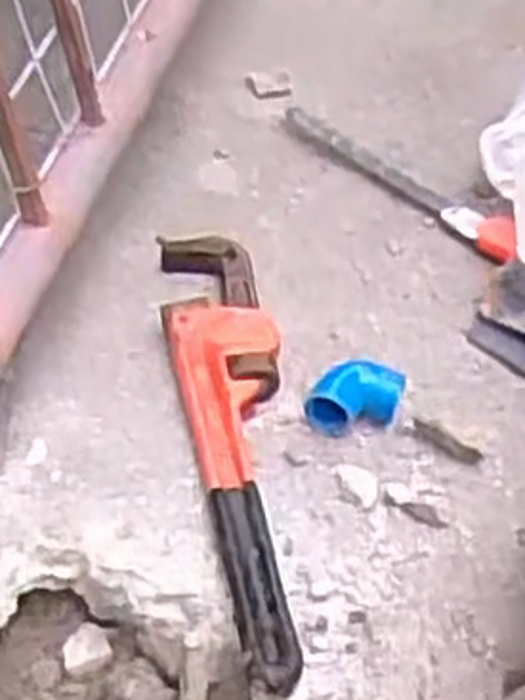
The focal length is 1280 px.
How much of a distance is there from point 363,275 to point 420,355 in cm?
6.5

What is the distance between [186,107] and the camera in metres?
0.81

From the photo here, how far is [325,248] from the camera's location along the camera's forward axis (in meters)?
0.74

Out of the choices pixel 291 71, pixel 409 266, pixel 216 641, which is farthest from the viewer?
pixel 291 71

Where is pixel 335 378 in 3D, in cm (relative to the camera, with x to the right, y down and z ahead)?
(3.7, 1.5, 64.3)

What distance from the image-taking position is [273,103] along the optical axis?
2.634 ft

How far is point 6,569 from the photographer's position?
58.3 centimetres

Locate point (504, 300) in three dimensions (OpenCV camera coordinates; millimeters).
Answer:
(133, -27, 698)

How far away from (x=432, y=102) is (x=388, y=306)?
0.19m

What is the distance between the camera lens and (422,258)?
74.2 cm

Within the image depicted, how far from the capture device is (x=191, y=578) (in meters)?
0.59

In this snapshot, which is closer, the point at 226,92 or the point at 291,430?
the point at 291,430

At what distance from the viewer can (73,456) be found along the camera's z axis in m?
0.61

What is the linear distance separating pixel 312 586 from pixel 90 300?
202 mm

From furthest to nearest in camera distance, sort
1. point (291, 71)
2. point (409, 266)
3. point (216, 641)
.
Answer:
point (291, 71) → point (409, 266) → point (216, 641)

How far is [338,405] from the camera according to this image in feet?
2.10

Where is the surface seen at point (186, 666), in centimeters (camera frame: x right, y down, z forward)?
(-3.5, 14.5, 58.3)

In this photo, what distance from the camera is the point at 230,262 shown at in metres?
0.70

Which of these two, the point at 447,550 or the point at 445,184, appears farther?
the point at 445,184

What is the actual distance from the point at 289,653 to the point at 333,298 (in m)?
0.23

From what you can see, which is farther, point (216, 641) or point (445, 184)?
point (445, 184)

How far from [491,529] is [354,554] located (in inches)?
2.77

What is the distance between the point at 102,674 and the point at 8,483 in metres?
0.10
